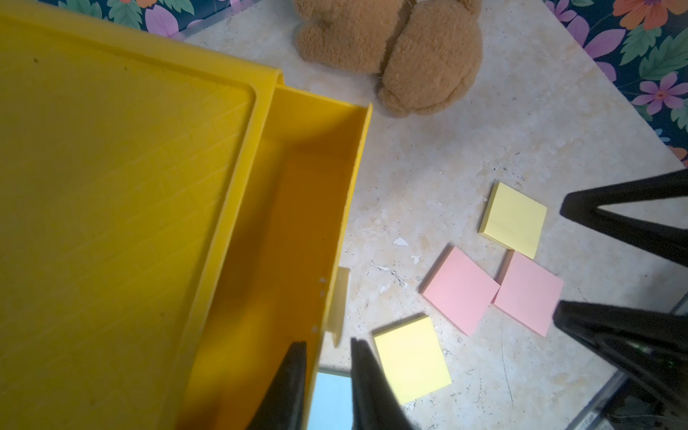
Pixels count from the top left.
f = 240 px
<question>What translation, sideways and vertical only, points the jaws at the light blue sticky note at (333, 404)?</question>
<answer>The horizontal and vertical correction to target the light blue sticky note at (333, 404) is 0.0 in right and 8.7 in down.</answer>
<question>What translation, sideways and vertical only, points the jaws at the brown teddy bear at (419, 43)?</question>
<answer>To center the brown teddy bear on the tool axis, the gripper moves 3.8 in right and 5.1 in up.</answer>
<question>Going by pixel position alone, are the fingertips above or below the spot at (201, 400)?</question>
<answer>The fingertips appear above the spot at (201, 400) in the picture.</answer>
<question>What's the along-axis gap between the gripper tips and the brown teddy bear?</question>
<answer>Looking down the gripper's axis, the fingertips are behind the brown teddy bear by 10.0 in.</answer>
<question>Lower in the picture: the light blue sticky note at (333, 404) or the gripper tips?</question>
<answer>In the picture, the light blue sticky note at (333, 404) appears lower than the gripper tips.</answer>
